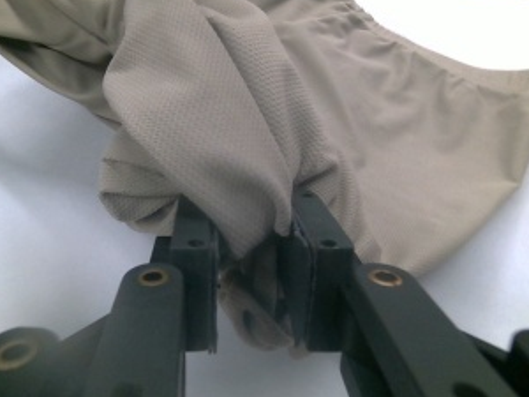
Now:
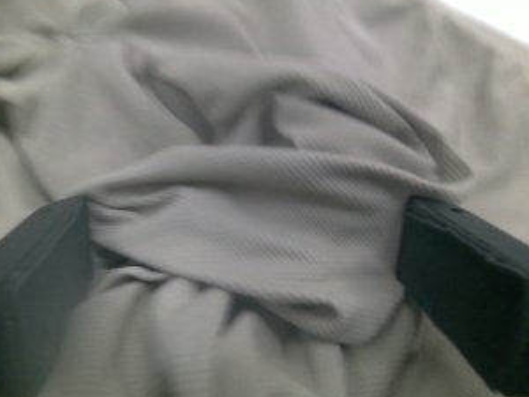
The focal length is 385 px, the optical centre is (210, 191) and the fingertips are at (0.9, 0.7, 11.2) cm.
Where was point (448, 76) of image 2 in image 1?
[416, 86]
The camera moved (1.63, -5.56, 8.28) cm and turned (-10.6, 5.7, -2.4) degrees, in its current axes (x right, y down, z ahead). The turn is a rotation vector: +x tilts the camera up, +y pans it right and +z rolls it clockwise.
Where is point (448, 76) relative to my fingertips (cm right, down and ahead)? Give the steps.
Match in image 1: (416, 86)
Lens distortion: small
Without the rotation = (416, 86) rotated by (10.6, -5.7, 2.4) degrees = (387, 20)
Parallax in x = 387 - 448 = -61 px
Pixels from centre = 387 - 210 = 177 px
Depth = (focal length * move right - pixels from centre * move ahead) / parallax = (385 * 1.63 - 177 * 8.28) / (-61) = (627.55 - 1465.56) / (-61) = -838.01 / (-61) = 13.7 cm
Right of the camera = (x - centre x) * depth / focal length = (448 - 210) * 13.7 / 385 = 8.5 cm
Down from the camera = (y - centre y) * depth / focal length = (76 - 191) * 13.7 / 385 = -4.1 cm
Offset = (right, down, depth) - fingertips = (8.5, -4.1, 13.7) - (0.9, 0.7, 11.2) = (7.6, -4.8, 2.5) cm
Between the fingers? no
